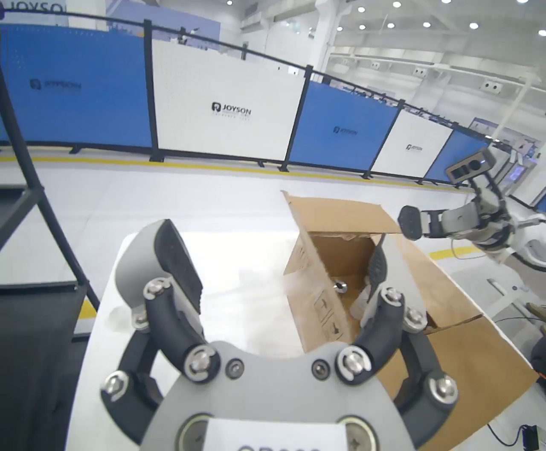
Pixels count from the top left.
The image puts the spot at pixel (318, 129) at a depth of 8.4ft.
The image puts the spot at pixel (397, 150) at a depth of 10.5ft.
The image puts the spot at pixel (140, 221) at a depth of 4.8ft.
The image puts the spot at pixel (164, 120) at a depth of 6.6ft.
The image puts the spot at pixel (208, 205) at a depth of 6.0ft.
